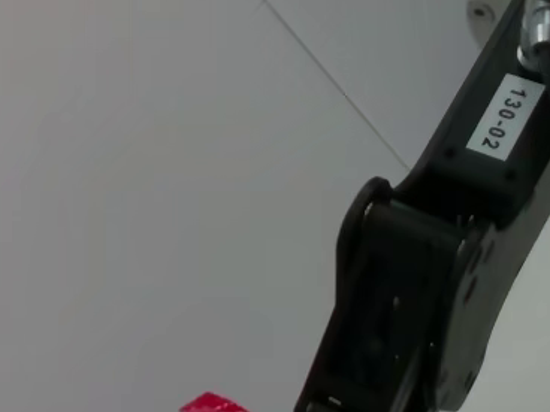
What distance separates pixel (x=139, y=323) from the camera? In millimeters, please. approximately 449 millimeters
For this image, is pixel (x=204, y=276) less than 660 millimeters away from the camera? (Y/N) Y
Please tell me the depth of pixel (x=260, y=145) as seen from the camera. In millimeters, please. approximately 522 millimeters
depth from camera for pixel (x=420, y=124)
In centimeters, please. approximately 56.7 centimeters
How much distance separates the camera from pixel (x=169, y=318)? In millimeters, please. approximately 457 millimeters
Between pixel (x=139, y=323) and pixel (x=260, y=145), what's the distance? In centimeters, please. approximately 13.2 centimeters
